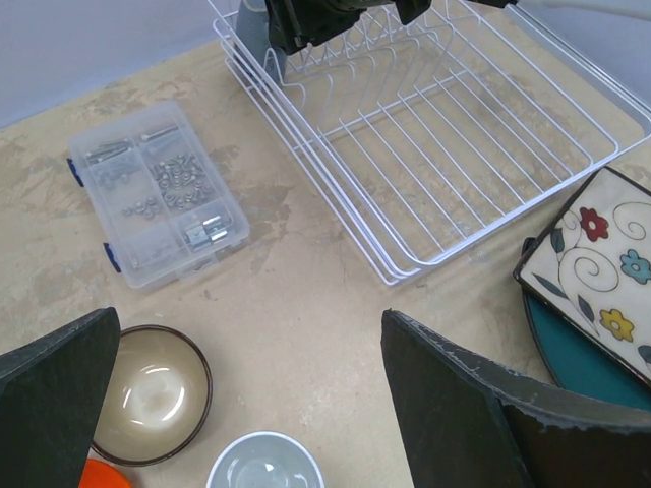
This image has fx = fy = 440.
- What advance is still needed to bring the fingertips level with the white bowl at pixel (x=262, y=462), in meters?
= 0.020
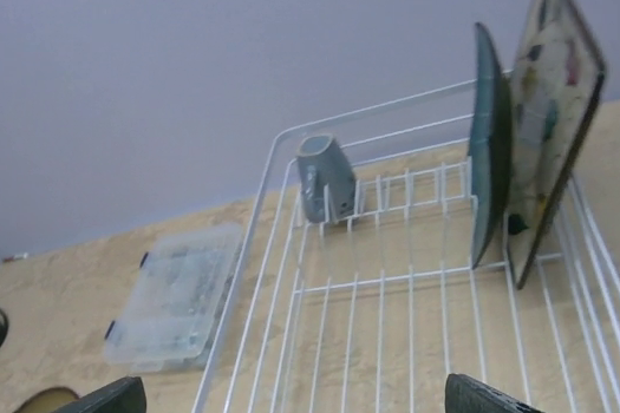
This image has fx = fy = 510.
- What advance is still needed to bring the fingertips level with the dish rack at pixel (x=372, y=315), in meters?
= 0.272
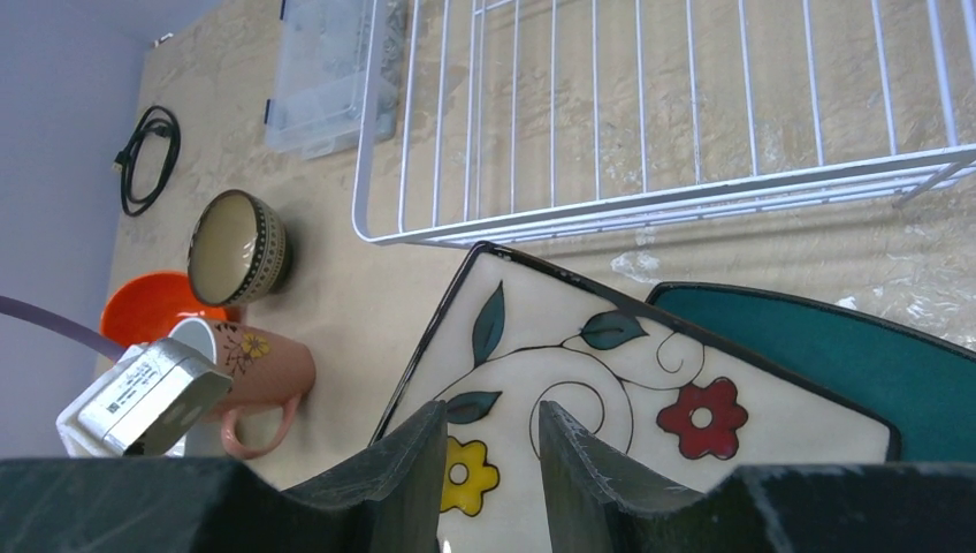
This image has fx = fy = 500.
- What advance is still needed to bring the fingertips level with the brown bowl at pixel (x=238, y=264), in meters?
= 0.259
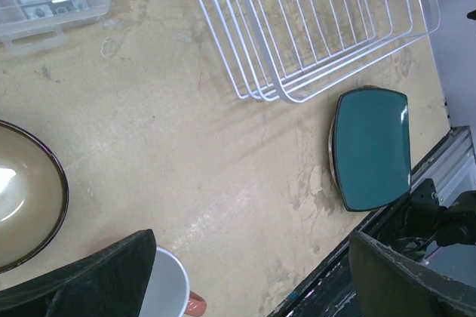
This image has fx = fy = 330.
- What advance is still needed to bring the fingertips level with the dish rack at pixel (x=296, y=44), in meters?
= 0.359
